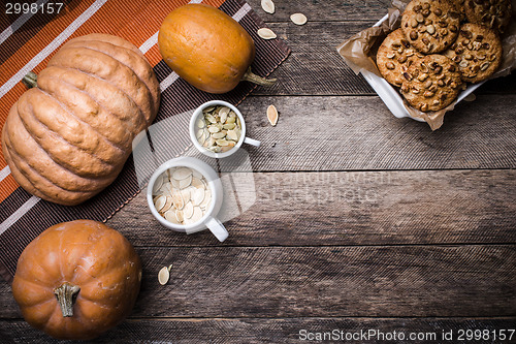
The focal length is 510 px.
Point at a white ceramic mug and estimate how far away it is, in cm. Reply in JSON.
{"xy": [210, 210], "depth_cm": 55.0}
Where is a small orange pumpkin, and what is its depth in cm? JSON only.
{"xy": [76, 280], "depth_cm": 51.9}
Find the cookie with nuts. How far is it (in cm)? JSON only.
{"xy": [431, 83], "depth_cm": 52.5}
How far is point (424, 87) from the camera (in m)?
0.530
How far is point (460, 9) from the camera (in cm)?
53.2
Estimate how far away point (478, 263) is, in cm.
60.6
